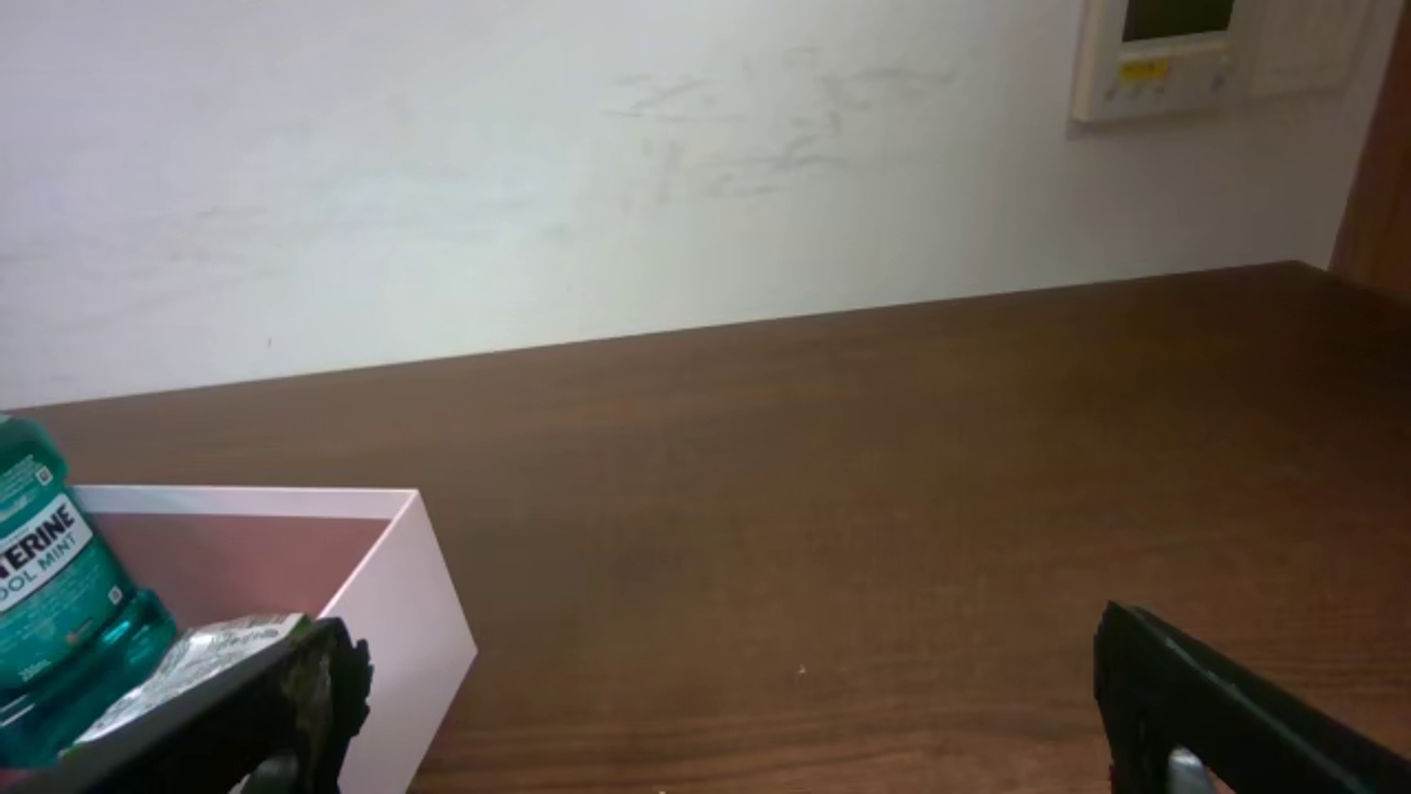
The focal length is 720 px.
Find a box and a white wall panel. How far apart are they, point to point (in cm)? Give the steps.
Box: pixel (411, 620), depth ≈ 27.5 cm
White wall panel: pixel (1191, 51), depth ≈ 53.3 cm
Offset in the image plane ≈ 59.3 cm
Depth offset = 53.3 − 27.5 = 25.8 cm
Distance = √(offset in the image plane² + depth offset²) = √(59.3² + 25.8²) = 64.7 cm
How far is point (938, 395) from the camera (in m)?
0.489
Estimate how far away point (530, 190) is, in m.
0.570
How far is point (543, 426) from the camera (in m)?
0.506
